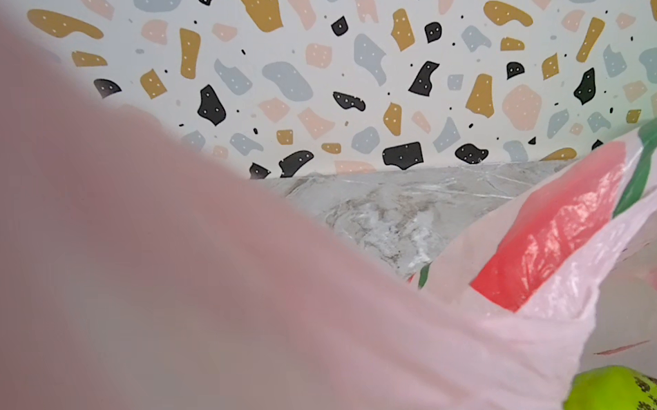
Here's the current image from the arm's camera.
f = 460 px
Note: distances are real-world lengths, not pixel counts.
### Please give distance of pixel [432, 36] from pixel [615, 159].
53.4cm

### Please report the distance between the lens and pixel [388, 134].
65.8cm

### Which is more close to camera, pixel [306, 174] or pixel [602, 262]?
pixel [602, 262]

### Is pixel [615, 159] set back farther from the camera than pixel [165, 124]? Write 1 for yes and 0 for no.
0

### Estimate the distance between the camera and pixel [602, 108].
64.5cm

### Work out how far pixel [432, 36] is from the camera's viewpoint.
60.7cm

### Let me check the distance from pixel [306, 174] to pixel [388, 134].
12.4cm

